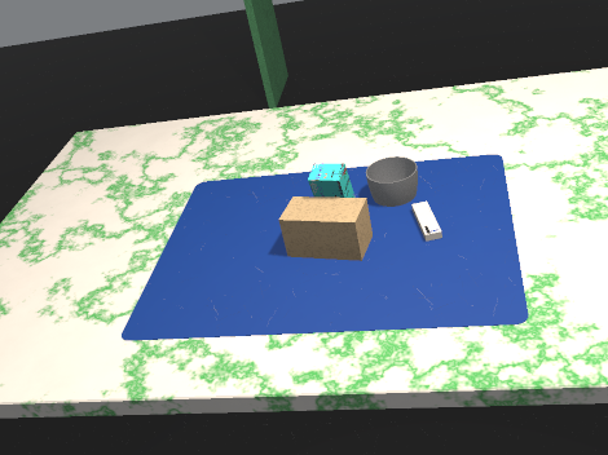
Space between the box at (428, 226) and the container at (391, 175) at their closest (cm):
2.1
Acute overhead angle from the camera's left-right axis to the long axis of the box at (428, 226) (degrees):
84
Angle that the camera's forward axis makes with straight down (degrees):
57
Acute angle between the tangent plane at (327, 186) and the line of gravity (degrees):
12
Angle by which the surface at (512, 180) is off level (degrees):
1
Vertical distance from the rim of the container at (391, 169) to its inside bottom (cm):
4.4
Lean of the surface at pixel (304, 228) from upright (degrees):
1
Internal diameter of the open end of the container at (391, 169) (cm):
7.6
